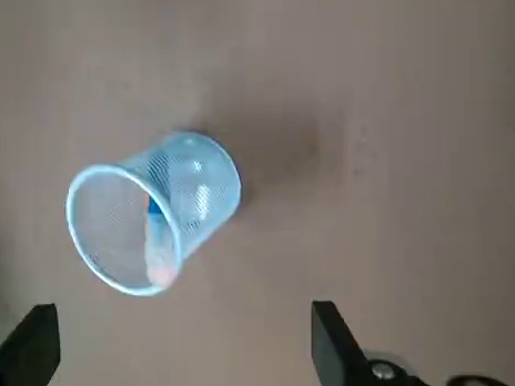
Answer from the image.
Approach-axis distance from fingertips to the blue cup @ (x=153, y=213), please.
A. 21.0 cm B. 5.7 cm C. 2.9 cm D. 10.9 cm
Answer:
D.
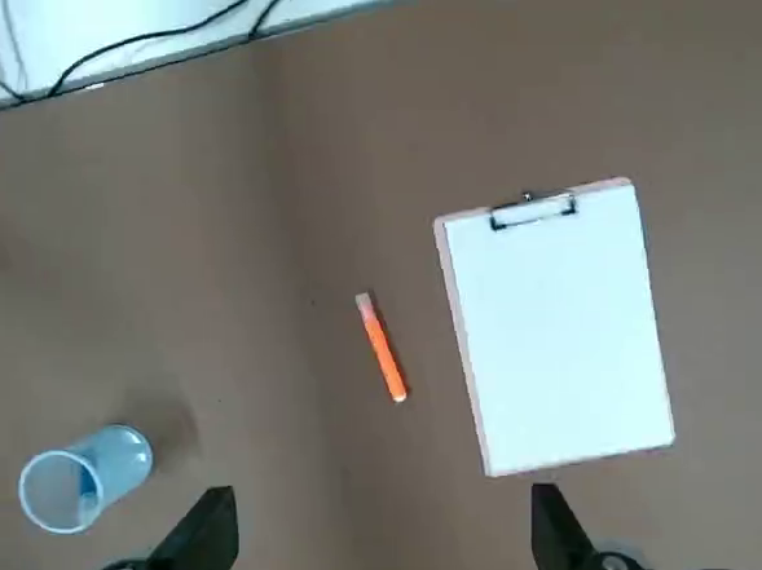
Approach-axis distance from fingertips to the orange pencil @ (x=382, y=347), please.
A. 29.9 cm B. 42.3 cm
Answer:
B.
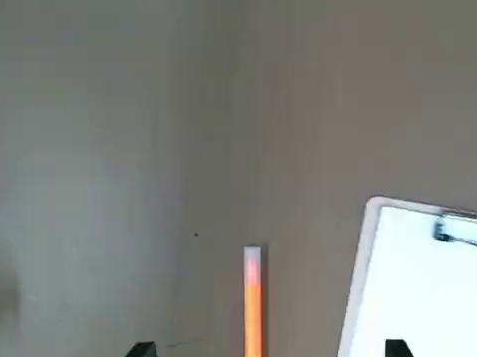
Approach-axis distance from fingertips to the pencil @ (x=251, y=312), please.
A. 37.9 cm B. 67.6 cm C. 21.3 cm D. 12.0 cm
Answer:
C.
